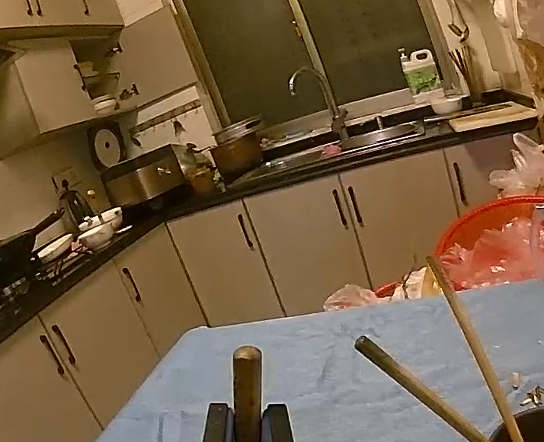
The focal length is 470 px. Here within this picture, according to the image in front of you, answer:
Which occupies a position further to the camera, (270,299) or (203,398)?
(270,299)

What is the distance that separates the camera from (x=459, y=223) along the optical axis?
0.954 metres

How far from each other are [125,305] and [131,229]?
299 millimetres

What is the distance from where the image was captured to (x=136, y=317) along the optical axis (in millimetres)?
1561

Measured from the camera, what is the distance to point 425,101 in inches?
74.58

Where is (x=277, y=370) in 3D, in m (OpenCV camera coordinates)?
(0.008, 0.190, 0.577)

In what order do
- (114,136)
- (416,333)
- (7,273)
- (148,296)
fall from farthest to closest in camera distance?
1. (114,136)
2. (148,296)
3. (7,273)
4. (416,333)

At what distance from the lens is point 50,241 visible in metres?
1.885

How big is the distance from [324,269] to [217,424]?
162.6cm

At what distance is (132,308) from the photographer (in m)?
1.553

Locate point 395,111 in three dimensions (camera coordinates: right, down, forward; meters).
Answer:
(0.536, -0.487, 1.969)

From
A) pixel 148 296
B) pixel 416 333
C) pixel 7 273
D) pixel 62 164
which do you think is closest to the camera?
pixel 416 333

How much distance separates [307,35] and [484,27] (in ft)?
2.699

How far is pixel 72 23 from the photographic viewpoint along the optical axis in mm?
1812

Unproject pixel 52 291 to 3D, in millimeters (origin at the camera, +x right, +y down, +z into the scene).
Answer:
(-634, 190, 1239)

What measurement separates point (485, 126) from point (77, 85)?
163.1 cm

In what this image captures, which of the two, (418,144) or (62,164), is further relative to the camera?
(62,164)

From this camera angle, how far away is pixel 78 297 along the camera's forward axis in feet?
4.362

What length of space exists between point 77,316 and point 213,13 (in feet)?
5.231

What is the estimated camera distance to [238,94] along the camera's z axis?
2259mm

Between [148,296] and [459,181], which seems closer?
[459,181]

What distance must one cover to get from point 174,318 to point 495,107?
1445 millimetres

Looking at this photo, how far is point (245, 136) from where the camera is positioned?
203.7 centimetres
